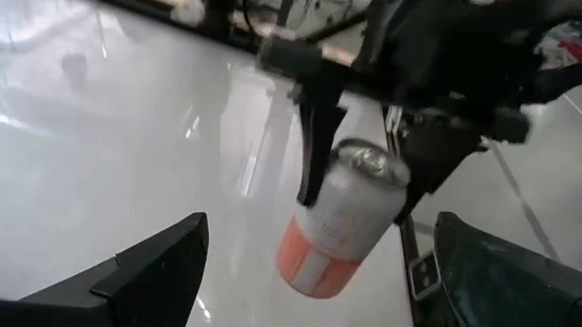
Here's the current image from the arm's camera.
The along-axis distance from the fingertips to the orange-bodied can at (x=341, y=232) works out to 10.5 cm.
